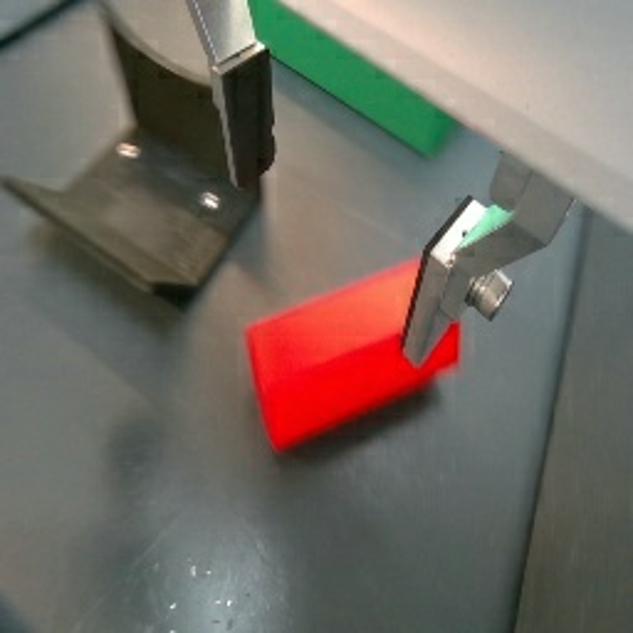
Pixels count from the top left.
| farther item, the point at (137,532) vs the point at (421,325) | the point at (137,532) |
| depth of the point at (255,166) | 7 inches |
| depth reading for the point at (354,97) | 13 inches |
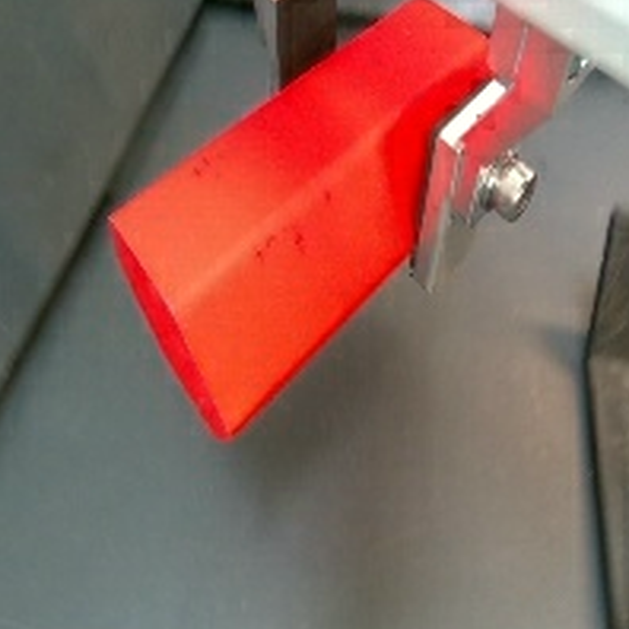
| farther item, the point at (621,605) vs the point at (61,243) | the point at (61,243) |
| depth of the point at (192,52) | 11 inches |
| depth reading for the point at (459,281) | 8 inches |
